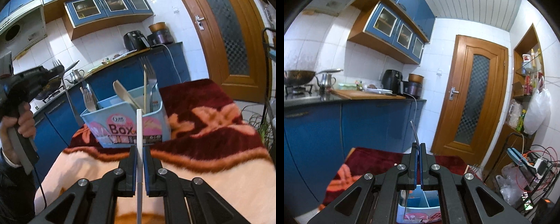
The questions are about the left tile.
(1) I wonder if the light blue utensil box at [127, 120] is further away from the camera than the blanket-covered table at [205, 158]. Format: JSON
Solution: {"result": true}
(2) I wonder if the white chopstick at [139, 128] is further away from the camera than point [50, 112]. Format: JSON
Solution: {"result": false}
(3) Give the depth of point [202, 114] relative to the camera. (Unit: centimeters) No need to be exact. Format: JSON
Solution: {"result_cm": 25}
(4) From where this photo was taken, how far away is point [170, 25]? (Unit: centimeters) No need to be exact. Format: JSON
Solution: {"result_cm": 118}
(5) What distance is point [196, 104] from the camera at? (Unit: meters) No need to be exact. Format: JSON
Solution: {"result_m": 0.30}
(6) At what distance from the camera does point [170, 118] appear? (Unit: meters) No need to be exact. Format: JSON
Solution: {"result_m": 0.29}
